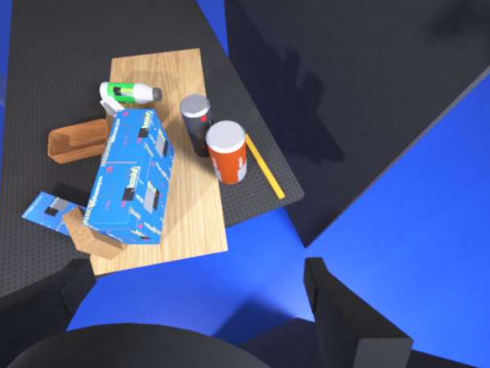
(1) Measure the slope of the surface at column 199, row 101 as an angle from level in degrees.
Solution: about 0°
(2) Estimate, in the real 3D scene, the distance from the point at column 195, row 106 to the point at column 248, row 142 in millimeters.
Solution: about 159 millimeters
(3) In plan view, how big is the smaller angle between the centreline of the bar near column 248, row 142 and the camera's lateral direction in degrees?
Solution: about 64°
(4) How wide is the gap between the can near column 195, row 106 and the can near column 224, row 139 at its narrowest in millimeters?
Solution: about 19 millimeters
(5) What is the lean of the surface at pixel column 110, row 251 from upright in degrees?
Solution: about 0°
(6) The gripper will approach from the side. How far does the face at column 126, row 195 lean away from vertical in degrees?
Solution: about 90°
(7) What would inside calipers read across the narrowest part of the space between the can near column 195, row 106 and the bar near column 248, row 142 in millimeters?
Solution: about 58 millimeters
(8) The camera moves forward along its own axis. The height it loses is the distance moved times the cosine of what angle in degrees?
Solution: about 26°
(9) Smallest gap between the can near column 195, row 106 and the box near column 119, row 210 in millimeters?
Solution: about 43 millimeters
